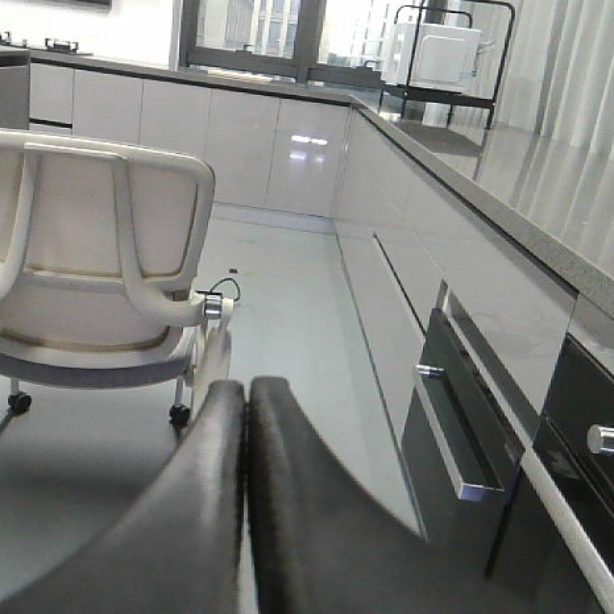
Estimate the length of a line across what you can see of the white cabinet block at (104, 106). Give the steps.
Actual span ≈ 38.4 cm
Opposite edges: (74, 103), (139, 110)
Apparent span = √((139 − 74)² + (110 − 103)²) = 65 px
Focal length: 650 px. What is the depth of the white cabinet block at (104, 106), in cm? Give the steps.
Depth = focal length × actual span ÷ apparent span = 650 × 38.4 ÷ 65 = 384.0 cm
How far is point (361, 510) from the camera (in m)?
0.076
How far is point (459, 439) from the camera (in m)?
1.185
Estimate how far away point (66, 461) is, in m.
1.603
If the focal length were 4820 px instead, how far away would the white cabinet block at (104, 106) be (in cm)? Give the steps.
Depth = focal length × actual span ÷ apparent span = 4820 × 38.4 ÷ 65 = 2847.5 cm
